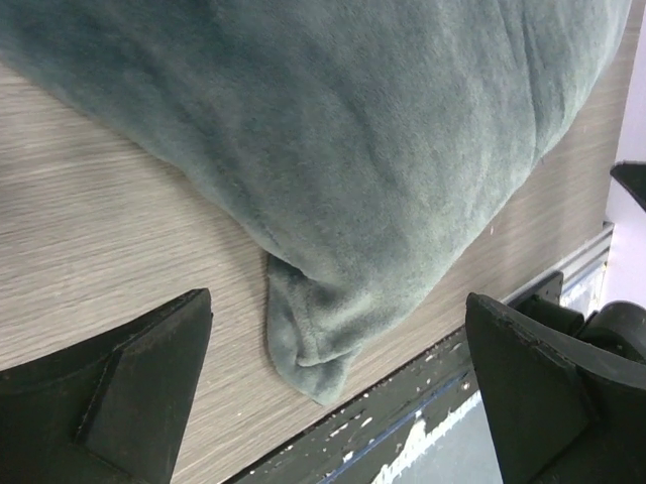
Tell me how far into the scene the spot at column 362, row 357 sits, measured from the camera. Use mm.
About 364 mm
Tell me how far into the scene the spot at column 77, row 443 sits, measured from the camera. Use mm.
About 76 mm
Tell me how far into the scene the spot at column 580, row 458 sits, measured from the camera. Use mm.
About 73 mm
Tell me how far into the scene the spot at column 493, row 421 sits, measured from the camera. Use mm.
About 116 mm
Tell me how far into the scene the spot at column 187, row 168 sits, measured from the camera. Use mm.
About 202 mm
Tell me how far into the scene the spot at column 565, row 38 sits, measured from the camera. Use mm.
About 233 mm
